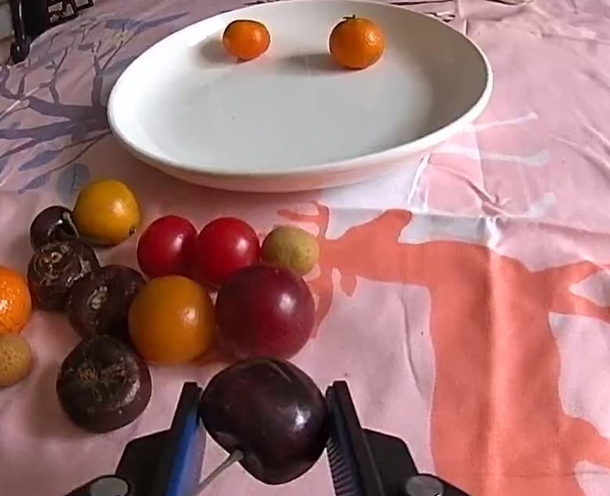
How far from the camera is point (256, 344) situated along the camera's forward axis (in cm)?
17.8

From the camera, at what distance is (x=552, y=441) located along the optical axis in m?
0.157

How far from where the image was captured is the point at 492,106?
30.7cm

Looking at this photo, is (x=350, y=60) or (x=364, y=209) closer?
(x=364, y=209)

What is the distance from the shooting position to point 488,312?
0.657ft

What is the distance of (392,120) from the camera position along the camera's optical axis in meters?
0.298

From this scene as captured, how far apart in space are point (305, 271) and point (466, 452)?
0.105 m

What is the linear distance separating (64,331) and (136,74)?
206mm

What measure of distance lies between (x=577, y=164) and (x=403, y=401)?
18.5 cm

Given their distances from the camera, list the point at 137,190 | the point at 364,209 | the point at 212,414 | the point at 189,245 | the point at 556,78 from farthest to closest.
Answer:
the point at 556,78
the point at 137,190
the point at 364,209
the point at 189,245
the point at 212,414

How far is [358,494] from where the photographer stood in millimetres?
75

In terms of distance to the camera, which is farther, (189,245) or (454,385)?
(189,245)

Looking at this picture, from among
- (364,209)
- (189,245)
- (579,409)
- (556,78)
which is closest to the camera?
(579,409)

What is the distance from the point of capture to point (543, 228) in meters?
0.228

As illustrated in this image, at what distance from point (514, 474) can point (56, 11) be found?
2.331 ft

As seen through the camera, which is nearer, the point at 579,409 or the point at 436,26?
the point at 579,409

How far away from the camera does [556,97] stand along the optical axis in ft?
1.023

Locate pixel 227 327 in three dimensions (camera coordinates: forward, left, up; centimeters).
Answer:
(18.2, 2.9, -3.0)

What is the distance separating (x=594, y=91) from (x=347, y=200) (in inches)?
9.10

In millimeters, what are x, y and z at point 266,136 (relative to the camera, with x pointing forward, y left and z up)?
(298, 23, 69)

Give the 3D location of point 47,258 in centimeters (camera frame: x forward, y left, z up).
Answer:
(22.2, 12.9, -0.4)

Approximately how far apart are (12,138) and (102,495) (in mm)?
392

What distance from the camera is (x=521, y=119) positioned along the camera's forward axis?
11.62 inches
